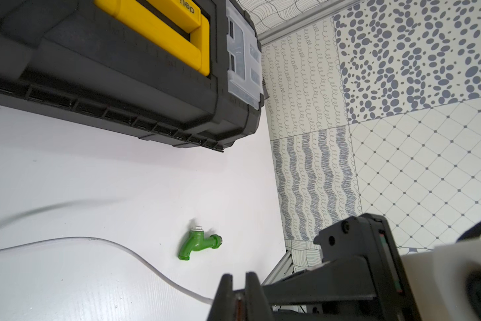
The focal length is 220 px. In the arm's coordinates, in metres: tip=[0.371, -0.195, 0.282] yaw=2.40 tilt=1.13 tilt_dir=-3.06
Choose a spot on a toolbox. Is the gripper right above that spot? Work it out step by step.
Toolbox: at (123, 49)
Going straight down, the gripper lands at: (39, 246)
Gap right in the image ≈ -0.021 m (as if seen from straight overhead; perspective puts the point's pixel right of the landing spot)
Gap up in the image ≈ 0.142 m
Image right, in the arm's axes = (cos(yaw), sin(yaw)) = (cos(2.40), sin(2.40)) = (-0.737, 0.675)
Image up, in the arm's axes = (-sin(yaw), cos(yaw)) = (-0.675, -0.737)
Move = gap right * image right + gap up * image up = -0.021 * (-0.737, 0.675) + 0.142 * (-0.675, -0.737) = (-0.080, -0.119) m
New position = tip + move = (0.371, -0.195) + (-0.080, -0.119) = (0.291, -0.314) m
Length of the move = sqrt((-0.080)^2 + (-0.119)^2) = 0.143 m
Lined up (within 0.02 m)? 0.143 >= 0.02, so no
